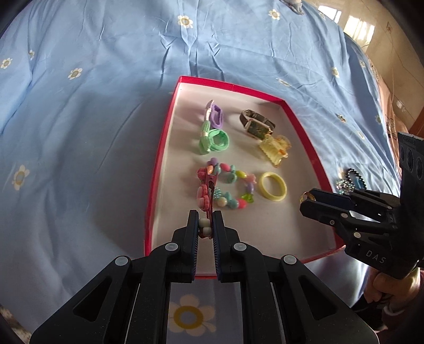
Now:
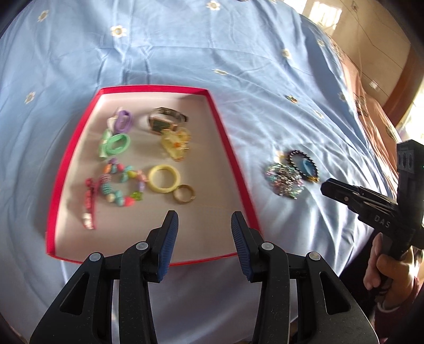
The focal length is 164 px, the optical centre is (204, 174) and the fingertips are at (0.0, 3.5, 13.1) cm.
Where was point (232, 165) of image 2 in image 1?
[318, 177]
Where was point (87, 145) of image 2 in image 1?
[174, 134]
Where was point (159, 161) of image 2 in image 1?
[260, 165]
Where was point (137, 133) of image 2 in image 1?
[231, 132]
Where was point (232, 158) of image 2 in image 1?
[320, 170]
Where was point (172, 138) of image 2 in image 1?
[276, 144]
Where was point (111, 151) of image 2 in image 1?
[215, 146]
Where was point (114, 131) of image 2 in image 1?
[211, 125]
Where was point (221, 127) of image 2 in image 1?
[307, 140]
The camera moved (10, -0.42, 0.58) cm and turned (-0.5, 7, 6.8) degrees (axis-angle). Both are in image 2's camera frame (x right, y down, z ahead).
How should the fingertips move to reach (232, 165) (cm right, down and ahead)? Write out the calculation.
Match in image 1: (318, 177)
Lens distortion: too large to triangulate
Depth ≈ 20.0 cm
Right of the camera = (x - centre x) · depth / focal length = (232 - 204) · 20.0 / 164 = 3.4 cm
Down from the camera = (y - centre y) · depth / focal length = (165 - 174) · 20.0 / 164 = -1.1 cm
Offset = (right, down, depth) - fingertips = (3.4, -1.1, 20.0) - (0.0, 3.5, 13.1) = (3.4, -4.6, 6.9) cm
Between the fingers? no
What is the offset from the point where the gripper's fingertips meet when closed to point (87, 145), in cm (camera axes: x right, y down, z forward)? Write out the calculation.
Match in image 1: (174, 134)
Lens distortion: too large to triangulate
Depth ≈ 18.4 cm
Right of the camera ≈ -16.6 cm
Down from the camera ≈ -4.1 cm
Offset = (right, down, depth) - fingertips = (-16.6, -4.1, 18.4) - (0.0, 3.5, 13.1) = (-16.6, -7.6, 5.3) cm
Between the fingers? no
